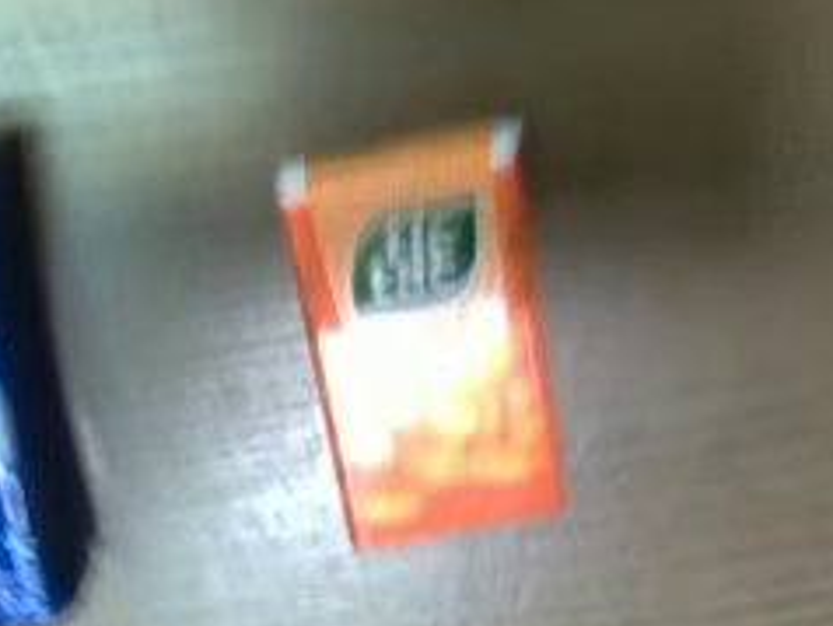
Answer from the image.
Measure the width of the orange mint box seen at (404, 215) from the image. 37mm
Determine the length of the orange mint box seen at (404, 215). 65mm
